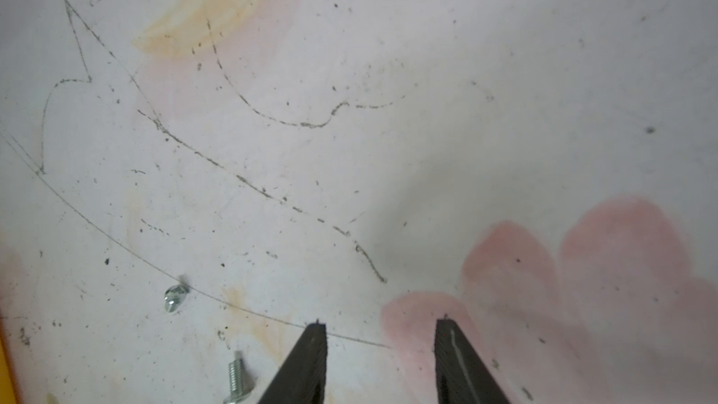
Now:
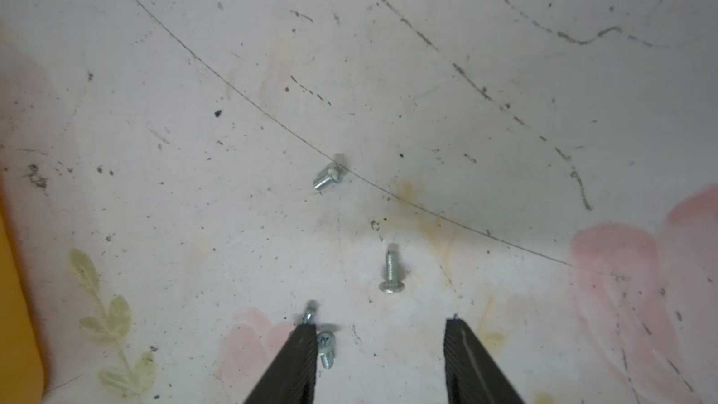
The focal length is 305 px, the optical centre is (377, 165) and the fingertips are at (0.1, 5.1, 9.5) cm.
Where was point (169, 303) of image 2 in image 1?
out of view
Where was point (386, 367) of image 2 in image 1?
out of view
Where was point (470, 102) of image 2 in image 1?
[257, 203]
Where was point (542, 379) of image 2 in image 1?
out of view
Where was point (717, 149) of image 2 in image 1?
[482, 186]
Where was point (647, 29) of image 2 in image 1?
[368, 94]
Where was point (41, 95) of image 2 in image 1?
[20, 274]
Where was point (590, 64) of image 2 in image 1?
[334, 141]
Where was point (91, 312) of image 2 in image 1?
out of view
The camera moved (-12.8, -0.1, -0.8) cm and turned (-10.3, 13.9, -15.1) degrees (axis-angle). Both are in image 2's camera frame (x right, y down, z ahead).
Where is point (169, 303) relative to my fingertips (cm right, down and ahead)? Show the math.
In image 1: out of view, so can't triangulate
Depth ≈ 16.8 cm
Right of the camera ≈ -11.4 cm
Down from the camera ≈ 7.1 cm
From the fingertips = (right, down, depth) - fingertips = (-11.4, 7.1, 16.8) - (0.1, 5.1, 9.5) = (-11.5, 2.0, 7.3) cm
Between the fingers? no
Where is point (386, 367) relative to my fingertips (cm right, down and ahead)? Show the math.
In image 1: out of view, so can't triangulate
Depth ≈ 15.7 cm
Right of the camera ≈ 0.5 cm
Down from the camera ≈ 9.7 cm
From the fingertips = (right, down, depth) - fingertips = (0.5, 9.7, 15.7) - (0.1, 5.1, 9.5) = (0.4, 4.6, 6.2) cm
Between the fingers? no
